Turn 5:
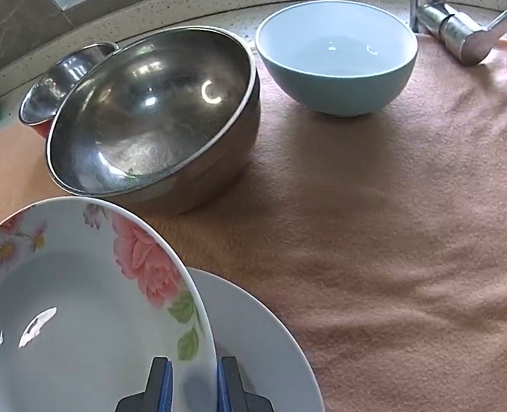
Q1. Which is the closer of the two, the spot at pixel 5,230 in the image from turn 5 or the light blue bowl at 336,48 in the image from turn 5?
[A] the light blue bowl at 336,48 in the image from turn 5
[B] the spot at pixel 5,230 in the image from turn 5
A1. B

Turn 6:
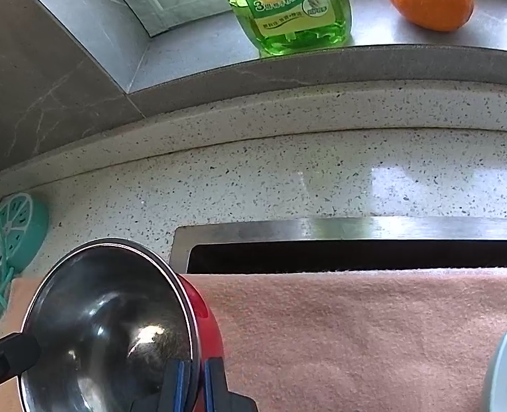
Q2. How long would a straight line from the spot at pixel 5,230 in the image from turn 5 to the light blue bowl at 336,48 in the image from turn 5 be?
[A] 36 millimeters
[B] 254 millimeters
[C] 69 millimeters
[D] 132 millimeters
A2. B

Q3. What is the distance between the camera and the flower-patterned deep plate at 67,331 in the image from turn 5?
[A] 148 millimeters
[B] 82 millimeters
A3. A

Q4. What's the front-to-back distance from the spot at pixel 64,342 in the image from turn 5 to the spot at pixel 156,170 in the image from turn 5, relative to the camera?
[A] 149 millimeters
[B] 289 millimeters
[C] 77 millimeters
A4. C

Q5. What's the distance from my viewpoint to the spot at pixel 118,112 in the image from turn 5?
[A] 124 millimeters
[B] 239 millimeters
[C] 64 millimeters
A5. B

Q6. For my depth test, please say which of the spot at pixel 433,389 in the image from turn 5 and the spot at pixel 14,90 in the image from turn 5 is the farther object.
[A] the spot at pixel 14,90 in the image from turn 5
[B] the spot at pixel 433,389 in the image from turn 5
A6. A

